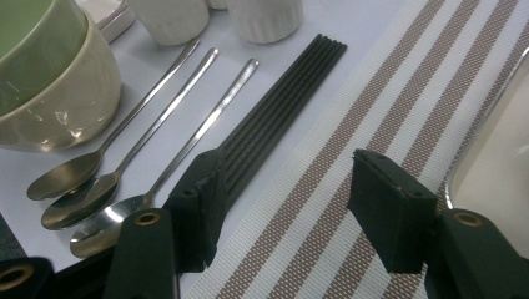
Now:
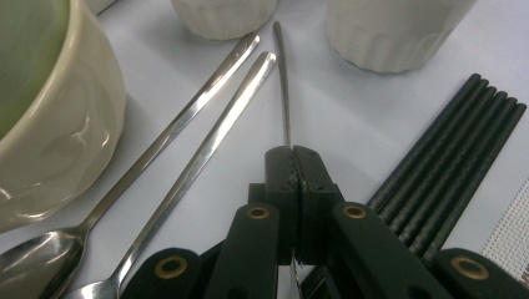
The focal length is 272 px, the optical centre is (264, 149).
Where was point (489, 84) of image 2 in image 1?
[327, 38]
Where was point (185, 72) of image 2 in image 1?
[157, 66]
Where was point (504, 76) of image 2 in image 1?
[337, 32]
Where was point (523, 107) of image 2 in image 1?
[345, 46]
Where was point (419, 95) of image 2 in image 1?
[289, 52]
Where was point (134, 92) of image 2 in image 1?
[128, 82]
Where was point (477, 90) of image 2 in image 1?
[319, 42]
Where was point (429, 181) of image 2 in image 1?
[289, 92]
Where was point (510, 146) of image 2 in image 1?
[338, 67]
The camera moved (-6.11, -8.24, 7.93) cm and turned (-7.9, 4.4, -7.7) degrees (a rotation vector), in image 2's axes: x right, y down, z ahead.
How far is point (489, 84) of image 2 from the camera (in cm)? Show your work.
Same point in image 1: (327, 38)
Lens distortion: small
Without the rotation = (327, 38) rotated by (7.9, -4.4, 7.7) degrees = (326, 3)
Disparity in x = 326 - 489 = -163 px
Pixels from centre = 326 - 264 = 62 px
Depth = (focal length * move right - pixels from centre * move ahead) / disparity = (272 * (-6.11) - 62 * 7.93) / (-163) = (-1661.92 - 491.66) / (-163) = -2153.58 / (-163) = 13.2 cm
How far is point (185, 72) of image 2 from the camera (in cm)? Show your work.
Same point in image 1: (157, 66)
Lens distortion: small
Without the rotation = (157, 66) rotated by (7.9, -4.4, 7.7) degrees = (141, 3)
Disparity in y = 3 - 72 = -69 px
Pixels from centre = 3 - 149 = -146 px
Depth = (focal length * move down - pixels from centre * move ahead) / disparity = (272 * (-8.24) - (-146) * 7.93) / (-69) = (-2241.28 - (-1157.78)) / (-69) = -1083.5 / (-69) = 15.7 cm
